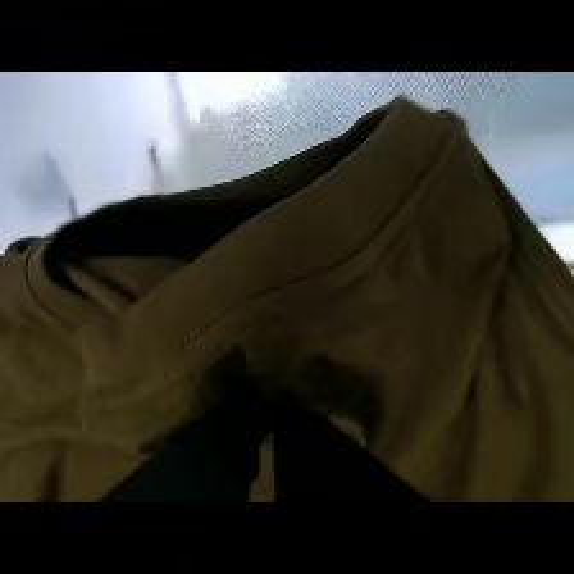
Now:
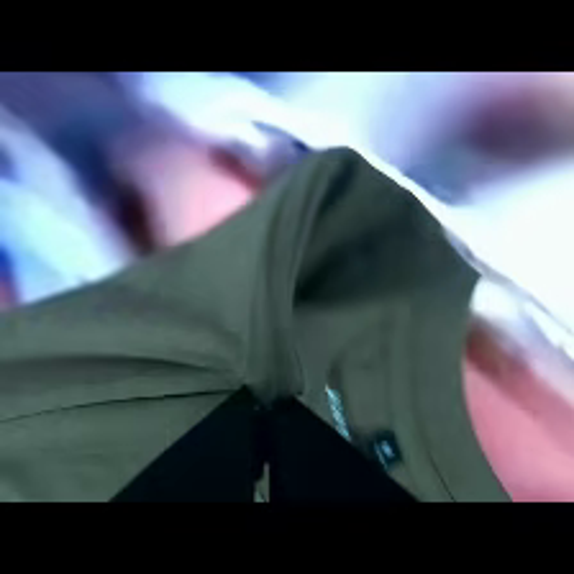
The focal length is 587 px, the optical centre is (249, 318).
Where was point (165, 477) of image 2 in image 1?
on the gripper
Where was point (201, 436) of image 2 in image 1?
on the gripper
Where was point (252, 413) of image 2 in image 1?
on the gripper
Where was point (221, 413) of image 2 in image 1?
on the gripper
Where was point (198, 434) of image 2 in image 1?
on the gripper
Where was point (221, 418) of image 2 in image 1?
on the gripper
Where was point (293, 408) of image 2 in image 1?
on the gripper
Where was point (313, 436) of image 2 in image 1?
on the gripper
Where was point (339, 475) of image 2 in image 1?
on the gripper
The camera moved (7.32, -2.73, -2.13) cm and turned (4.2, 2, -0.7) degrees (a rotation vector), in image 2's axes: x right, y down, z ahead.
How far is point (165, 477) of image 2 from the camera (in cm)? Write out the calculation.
In image 1: it moves with the camera, so can't triangulate
Depth by eye ~ 10.6 cm
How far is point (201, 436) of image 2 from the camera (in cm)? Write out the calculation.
In image 1: it moves with the camera, so can't triangulate
Depth by eye ~ 12.5 cm
